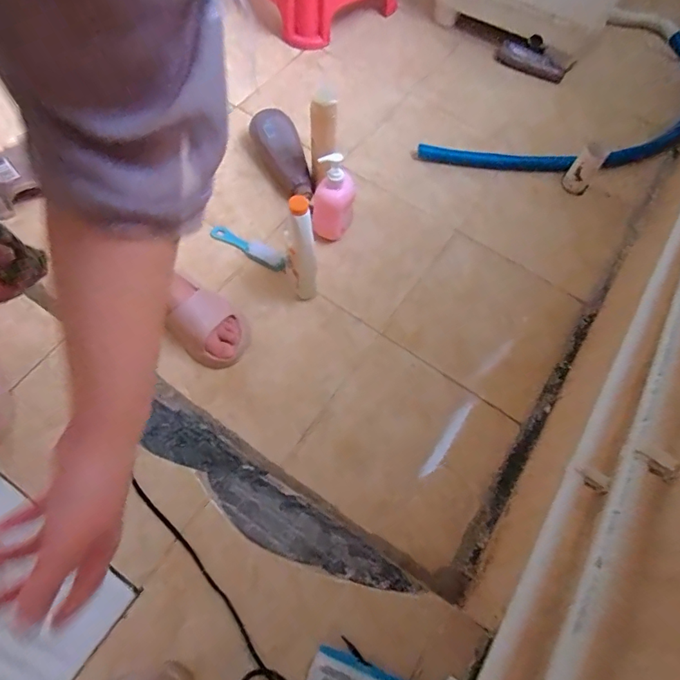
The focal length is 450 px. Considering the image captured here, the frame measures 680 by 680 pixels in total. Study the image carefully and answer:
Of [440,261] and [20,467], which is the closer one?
[20,467]

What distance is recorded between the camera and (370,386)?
2.557ft

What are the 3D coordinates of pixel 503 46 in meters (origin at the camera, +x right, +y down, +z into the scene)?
(0.422, -0.759, 1.167)

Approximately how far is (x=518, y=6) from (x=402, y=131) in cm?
39.2

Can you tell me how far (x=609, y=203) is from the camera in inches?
39.03

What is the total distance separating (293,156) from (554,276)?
0.591m

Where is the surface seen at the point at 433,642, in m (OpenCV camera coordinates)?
(0.102, 0.331, 0.494)

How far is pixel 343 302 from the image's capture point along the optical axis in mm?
853

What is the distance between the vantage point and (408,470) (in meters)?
0.729

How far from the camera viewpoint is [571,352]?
842 mm

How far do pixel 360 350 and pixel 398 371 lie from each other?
0.077 metres

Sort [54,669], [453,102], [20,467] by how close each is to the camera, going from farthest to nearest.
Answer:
[453,102] → [20,467] → [54,669]

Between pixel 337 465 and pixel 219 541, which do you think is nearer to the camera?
pixel 219 541

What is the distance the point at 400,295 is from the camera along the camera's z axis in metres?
0.861

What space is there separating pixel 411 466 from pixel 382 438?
64 mm

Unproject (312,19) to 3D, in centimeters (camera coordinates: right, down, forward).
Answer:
(-7.2, -84.8, 119.4)

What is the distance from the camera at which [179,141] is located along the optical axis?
23.5 centimetres

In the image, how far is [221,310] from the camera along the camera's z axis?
2.679ft

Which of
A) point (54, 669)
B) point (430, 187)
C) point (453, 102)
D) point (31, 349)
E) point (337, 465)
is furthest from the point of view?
point (453, 102)

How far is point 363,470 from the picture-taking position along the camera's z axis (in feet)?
2.409

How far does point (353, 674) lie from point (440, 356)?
0.495 metres

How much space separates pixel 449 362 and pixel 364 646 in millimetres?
466

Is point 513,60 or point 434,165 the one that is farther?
point 513,60
